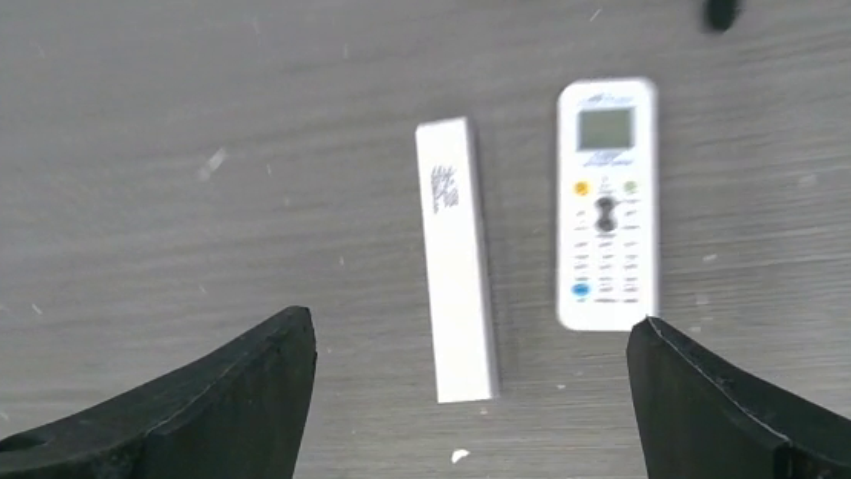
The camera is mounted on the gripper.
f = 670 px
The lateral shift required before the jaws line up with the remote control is 66mm to the right.
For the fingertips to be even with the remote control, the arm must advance 147mm.
